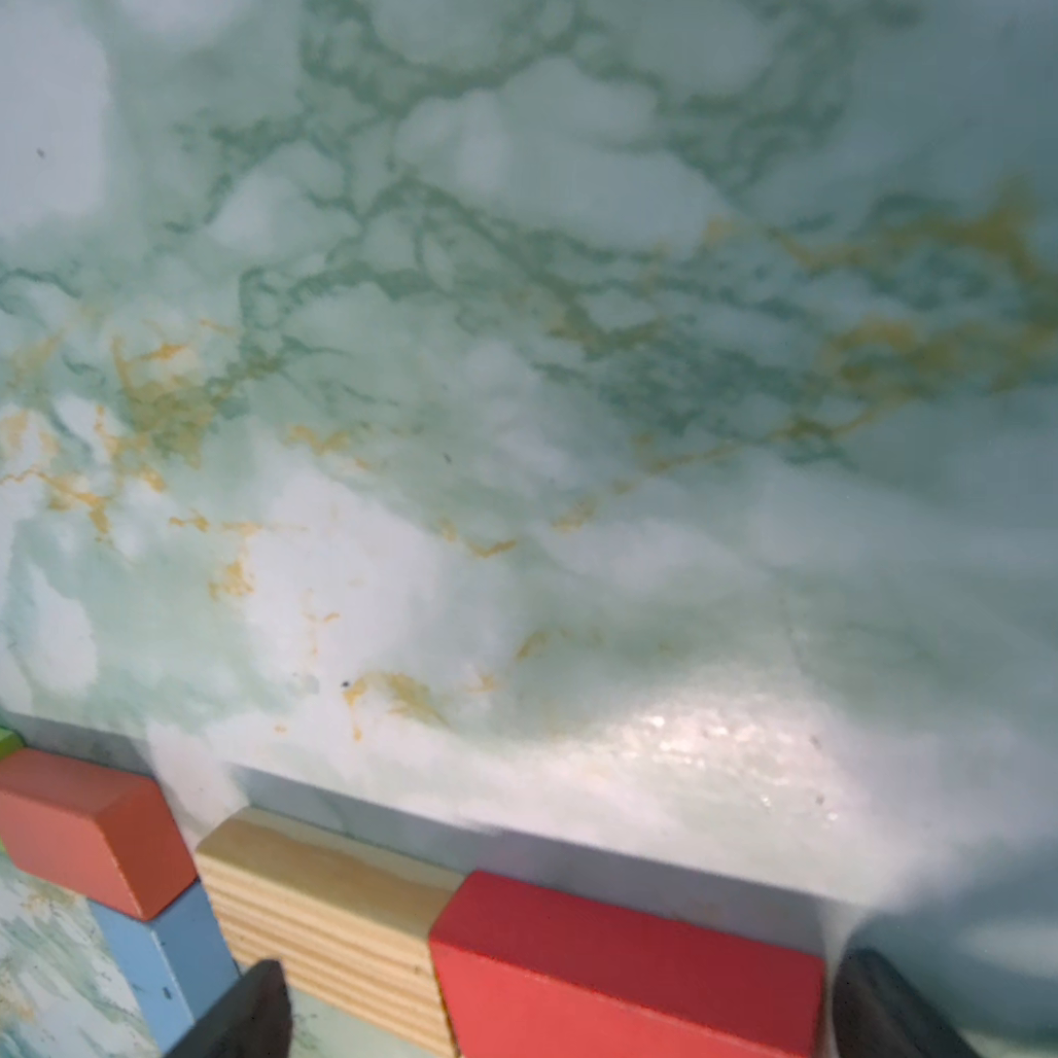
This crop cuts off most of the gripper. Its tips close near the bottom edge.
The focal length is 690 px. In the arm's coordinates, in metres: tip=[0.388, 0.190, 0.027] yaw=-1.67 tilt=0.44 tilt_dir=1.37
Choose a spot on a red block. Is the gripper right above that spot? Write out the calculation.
Red block: pixel (649, 1018)
Where the gripper would land: (575, 948)
Gap right in the image ≈ 0.012 m
Gap up in the image ≈ -0.003 m
Image right, in the arm's axes = (cos(yaw), sin(yaw)) = (cos(-1.67), sin(-1.67)) = (-0.099, -0.995)
Image up, in the arm's axes = (-sin(yaw), cos(yaw)) = (0.995, -0.099)
Move = gap right × image right + gap up × image up = 0.012 × (-0.099, -0.995) + (-0.003) × (0.995, -0.099) = (-0.004, -0.012) m
New position = tip + move = (0.388, 0.190) + (-0.004, -0.012) = (0.384, 0.178) m
Length of the move = √((-0.004)² + (-0.012)²) = 0.013 m
Lined up (within 0.02 m)? 0.013 < 0.02, so yes
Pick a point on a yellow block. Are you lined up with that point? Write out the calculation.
Yellow block: pixel (320, 903)
Where the gripper would land: (575, 948)
Gap right in the image ≈ -0.047 m
Gap up in the image ≈ -0.011 m (measured in the arm's xy plane; from this camera angle, the point appears above the landing spot)
Image right, in the arm's axes = (cos(yaw), sin(yaw)) = (cos(-1.67), sin(-1.67)) = (-0.099, -0.995)
Image up, in the arm's axes = (-sin(yaw), cos(yaw)) = (0.995, -0.099)
Move = gap right × image right + gap up × image up = -0.047 × (-0.099, -0.995) + (-0.011) × (0.995, -0.099) = (-0.006, 0.048) m
New position = tip + move = (0.388, 0.190) + (-0.006, 0.048) = (0.382, 0.238) m
Length of the move = √((-0.006)² + 0.048²) = 0.048 m
Lined up (within 0.02 m)? 0.048 ≥ 0.02, so no
